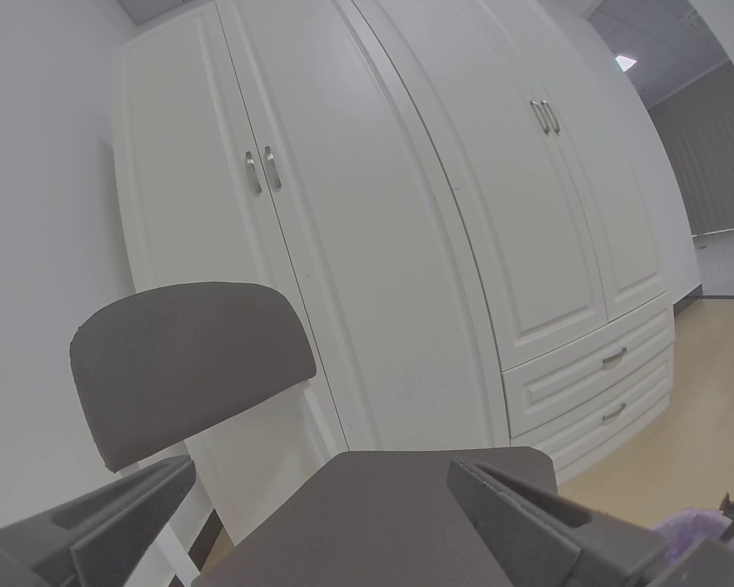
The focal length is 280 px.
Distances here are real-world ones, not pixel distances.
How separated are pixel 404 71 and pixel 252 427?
970mm

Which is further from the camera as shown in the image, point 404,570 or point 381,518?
point 381,518

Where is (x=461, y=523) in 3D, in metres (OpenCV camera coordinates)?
(0.114, 0.244, 0.242)

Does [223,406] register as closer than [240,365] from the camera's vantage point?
Yes

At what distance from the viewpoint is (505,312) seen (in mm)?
644

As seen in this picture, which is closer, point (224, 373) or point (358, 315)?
point (224, 373)

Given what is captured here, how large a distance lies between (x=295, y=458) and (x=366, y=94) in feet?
2.935

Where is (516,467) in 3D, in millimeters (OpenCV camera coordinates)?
(205, 220, 310)

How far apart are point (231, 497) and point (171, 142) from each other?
0.930 meters

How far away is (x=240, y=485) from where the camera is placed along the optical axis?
0.542m

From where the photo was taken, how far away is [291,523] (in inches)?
11.54

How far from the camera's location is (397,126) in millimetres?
634

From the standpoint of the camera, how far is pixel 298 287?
0.590 m

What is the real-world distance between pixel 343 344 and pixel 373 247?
0.720 ft

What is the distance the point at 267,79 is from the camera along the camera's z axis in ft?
1.982

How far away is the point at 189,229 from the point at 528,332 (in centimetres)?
84.6

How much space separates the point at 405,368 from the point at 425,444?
0.195 meters

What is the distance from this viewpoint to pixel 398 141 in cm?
63.2

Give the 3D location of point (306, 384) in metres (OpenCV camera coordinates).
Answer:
(-0.113, 0.174, 0.510)

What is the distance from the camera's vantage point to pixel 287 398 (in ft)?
1.868

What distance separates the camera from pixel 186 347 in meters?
0.314

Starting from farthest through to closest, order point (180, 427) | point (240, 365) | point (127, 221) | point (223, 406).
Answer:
point (127, 221)
point (240, 365)
point (223, 406)
point (180, 427)

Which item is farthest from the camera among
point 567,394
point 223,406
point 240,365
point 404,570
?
point 567,394
